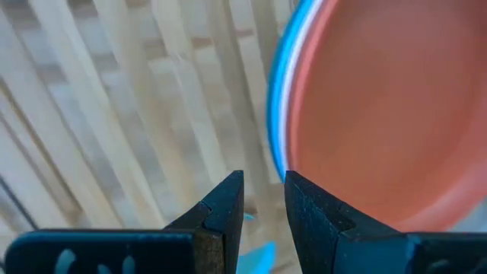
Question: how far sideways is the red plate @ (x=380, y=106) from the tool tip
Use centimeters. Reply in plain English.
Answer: The TCP must translate sideways to align with the red plate @ (x=380, y=106), by 8.3 cm right.

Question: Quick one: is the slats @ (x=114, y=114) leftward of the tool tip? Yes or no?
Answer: Yes

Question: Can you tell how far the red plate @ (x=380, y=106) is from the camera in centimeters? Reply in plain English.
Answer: The red plate @ (x=380, y=106) appears at a camera distance of 16.9 cm.

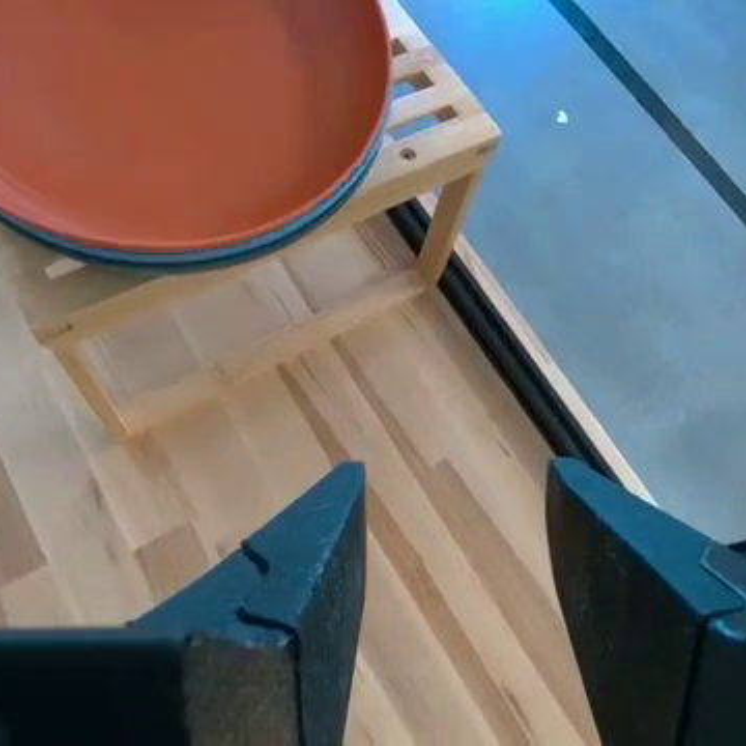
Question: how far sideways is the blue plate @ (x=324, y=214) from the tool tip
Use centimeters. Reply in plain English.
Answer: The TCP must translate sideways to align with the blue plate @ (x=324, y=214), by 4.2 cm left.

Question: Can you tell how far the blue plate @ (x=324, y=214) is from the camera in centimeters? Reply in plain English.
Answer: The blue plate @ (x=324, y=214) appears at a camera distance of 28.8 cm.

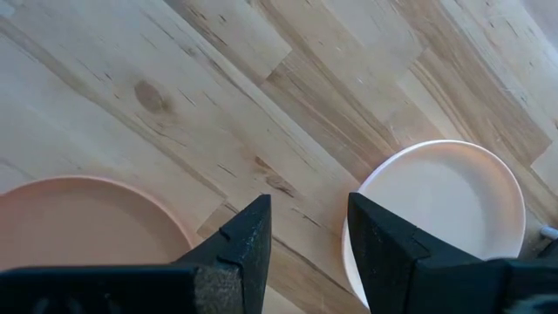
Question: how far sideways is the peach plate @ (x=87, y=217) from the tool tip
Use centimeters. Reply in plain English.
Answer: The TCP must translate sideways to align with the peach plate @ (x=87, y=217), by 17.7 cm left.

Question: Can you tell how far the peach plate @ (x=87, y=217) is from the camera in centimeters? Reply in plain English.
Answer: The peach plate @ (x=87, y=217) appears at a camera distance of 23.7 cm.

